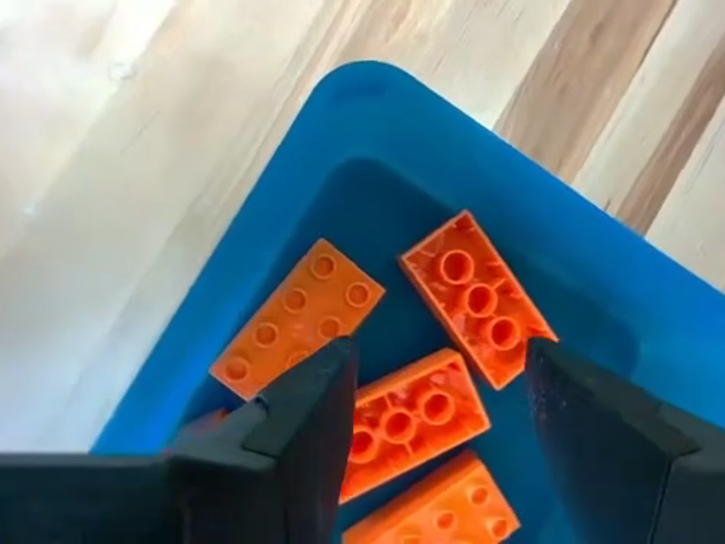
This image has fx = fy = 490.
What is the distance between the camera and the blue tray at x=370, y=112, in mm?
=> 164 mm
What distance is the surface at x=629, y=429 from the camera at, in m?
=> 0.063 m
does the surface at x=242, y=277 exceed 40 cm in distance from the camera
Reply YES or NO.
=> NO
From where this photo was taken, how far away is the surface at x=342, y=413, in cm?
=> 8.9 cm
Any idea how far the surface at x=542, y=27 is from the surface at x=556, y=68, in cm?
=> 1.8 cm
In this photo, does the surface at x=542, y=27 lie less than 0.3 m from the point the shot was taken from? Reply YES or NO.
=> YES
